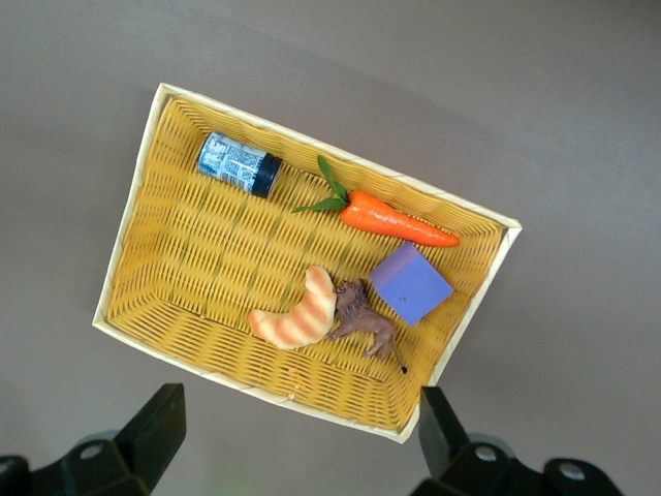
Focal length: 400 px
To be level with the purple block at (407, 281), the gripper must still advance 26.7 centimetres.
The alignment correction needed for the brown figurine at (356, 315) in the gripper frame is 4.1 centimetres right and 5.3 centimetres down.
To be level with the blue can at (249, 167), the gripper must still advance 25.8 centimetres.
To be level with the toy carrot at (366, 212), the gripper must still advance 28.3 centimetres.
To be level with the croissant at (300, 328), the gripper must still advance 29.9 centimetres.
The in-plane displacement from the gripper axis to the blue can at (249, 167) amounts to 7.2 centimetres left and 11.4 centimetres up.
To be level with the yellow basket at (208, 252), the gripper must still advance 32.3 centimetres.
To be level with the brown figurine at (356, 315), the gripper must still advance 30.4 centimetres.
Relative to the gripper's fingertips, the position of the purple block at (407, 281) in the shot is higher.
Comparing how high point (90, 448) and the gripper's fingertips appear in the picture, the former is lower.
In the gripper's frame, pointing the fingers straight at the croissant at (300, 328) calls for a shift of 2.5 centimetres left and 6.7 centimetres down.
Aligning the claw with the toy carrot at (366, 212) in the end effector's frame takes 4.9 centimetres right and 6.8 centimetres up.
